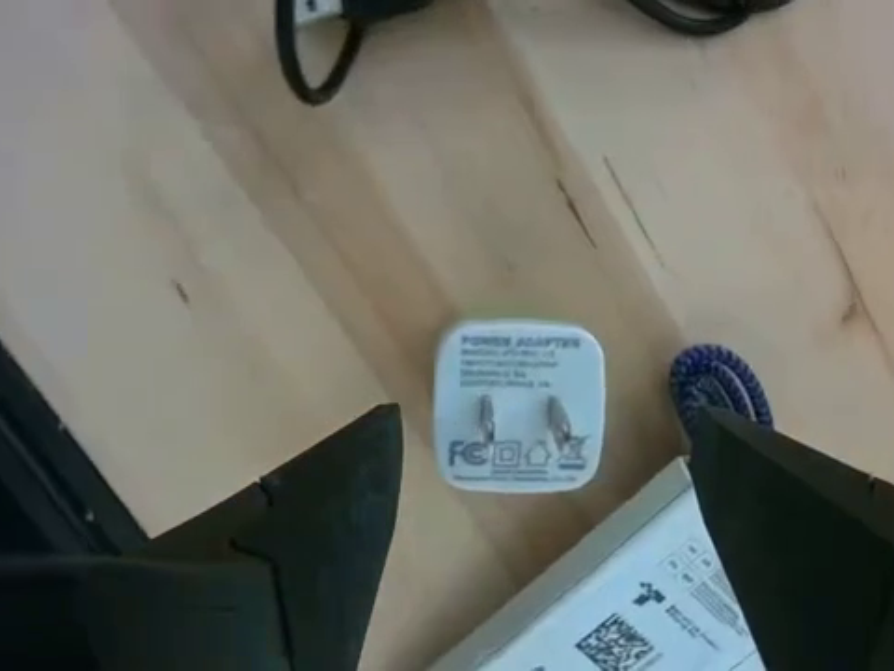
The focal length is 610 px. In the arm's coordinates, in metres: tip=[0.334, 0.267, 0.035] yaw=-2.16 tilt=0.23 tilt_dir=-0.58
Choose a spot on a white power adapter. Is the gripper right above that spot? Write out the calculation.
White power adapter: at (520, 405)
Spot straight below the gripper: (549, 399)
Error right in the picture ~ -0.006 m
Error up in the picture ~ -0.002 m
Picture right, in the arm's axes = (cos(yaw), sin(yaw)) = (cos(-2.16), sin(-2.16)) = (-0.556, -0.831)
Picture up, in the arm's axes = (-sin(yaw), cos(yaw)) = (0.831, -0.556)
Move = error right * picture right + error up * picture up = -0.006 * (-0.556, -0.831) + (-0.002) * (0.831, -0.556) = (0.002, 0.006) m
Goal = tip + move = (0.334, 0.267) + (0.002, 0.006) = (0.336, 0.273) m
Length of the move = sqrt(0.002**2 + 0.006**2) = 0.006 m
Lined up (within 0.02 m)? 0.006 < 0.02, so yes
